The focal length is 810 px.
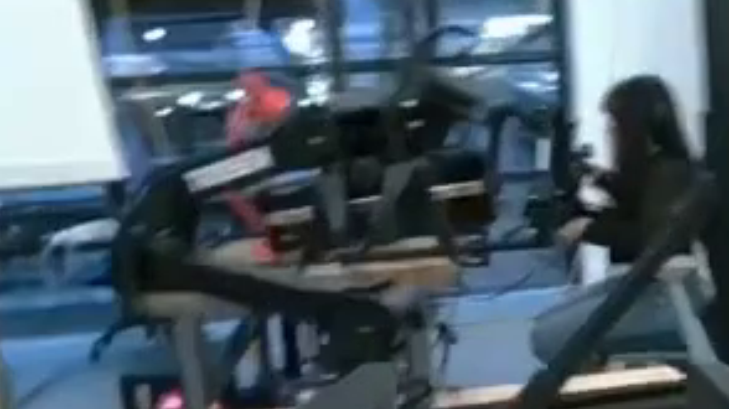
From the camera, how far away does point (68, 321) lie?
4845 mm

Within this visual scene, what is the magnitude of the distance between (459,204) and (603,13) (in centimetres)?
388.7

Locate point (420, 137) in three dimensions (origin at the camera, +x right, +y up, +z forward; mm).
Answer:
(49, 55, 679)

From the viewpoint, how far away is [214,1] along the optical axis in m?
4.496

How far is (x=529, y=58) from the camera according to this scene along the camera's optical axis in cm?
437.9

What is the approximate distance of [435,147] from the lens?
0.674m

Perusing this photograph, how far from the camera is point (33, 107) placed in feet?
1.824

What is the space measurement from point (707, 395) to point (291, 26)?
452.2cm

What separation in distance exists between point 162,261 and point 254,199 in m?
0.165

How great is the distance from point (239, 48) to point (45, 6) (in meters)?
3.989

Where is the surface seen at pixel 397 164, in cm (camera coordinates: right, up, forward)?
(2.8, 3.0, 62.5)

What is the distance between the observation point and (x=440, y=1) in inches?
174.48

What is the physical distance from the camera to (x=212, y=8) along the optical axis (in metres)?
4.497

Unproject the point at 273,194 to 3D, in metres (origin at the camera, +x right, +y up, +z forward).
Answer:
(-0.073, 0.007, 0.690)

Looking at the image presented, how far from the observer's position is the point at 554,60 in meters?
4.379

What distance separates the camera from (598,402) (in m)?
0.771

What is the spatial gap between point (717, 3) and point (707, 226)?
20.9 centimetres

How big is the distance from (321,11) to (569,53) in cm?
135.0
